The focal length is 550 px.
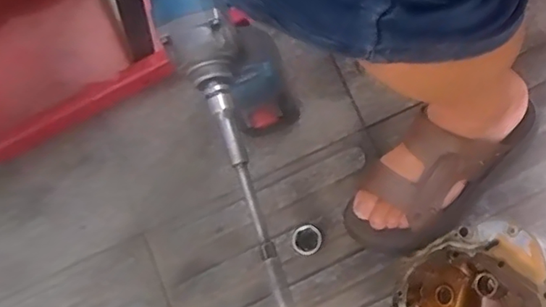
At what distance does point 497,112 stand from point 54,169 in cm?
54.1

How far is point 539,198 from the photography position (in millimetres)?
599

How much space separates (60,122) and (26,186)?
9.3 centimetres

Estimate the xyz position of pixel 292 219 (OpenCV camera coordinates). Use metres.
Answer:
(0.028, 0.078, 0.674)

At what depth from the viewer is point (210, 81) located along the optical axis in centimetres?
48.9

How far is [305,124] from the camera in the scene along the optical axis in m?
0.693

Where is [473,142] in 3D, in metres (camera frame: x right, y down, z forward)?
(0.220, -0.012, 0.567)

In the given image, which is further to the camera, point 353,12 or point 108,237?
point 108,237

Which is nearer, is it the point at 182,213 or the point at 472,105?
the point at 472,105

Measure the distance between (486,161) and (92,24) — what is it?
20.99 inches

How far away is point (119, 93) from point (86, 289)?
0.777ft

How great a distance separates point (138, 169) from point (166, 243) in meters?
0.097

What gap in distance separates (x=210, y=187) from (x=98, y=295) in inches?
6.85

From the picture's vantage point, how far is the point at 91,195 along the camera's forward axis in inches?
28.73

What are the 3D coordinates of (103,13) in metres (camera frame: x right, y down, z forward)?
(-0.208, -0.184, 0.777)

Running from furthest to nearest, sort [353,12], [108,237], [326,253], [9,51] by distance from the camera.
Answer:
[9,51]
[108,237]
[326,253]
[353,12]

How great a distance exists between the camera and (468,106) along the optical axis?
22.36 inches

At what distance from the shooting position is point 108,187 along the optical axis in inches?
28.54

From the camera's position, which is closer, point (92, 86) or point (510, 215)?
point (510, 215)

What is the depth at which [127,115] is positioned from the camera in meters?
0.741

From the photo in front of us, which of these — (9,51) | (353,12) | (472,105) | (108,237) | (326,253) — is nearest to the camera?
(353,12)

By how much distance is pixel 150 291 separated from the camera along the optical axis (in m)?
0.696

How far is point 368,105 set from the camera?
672mm
